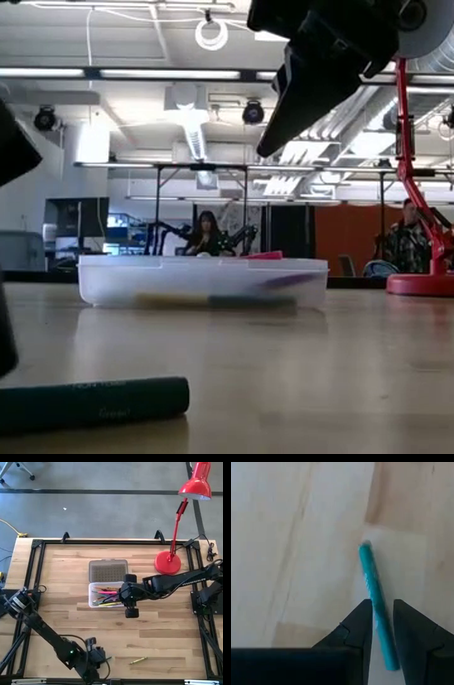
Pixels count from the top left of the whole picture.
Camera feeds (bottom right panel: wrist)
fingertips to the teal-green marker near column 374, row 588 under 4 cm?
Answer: Yes.
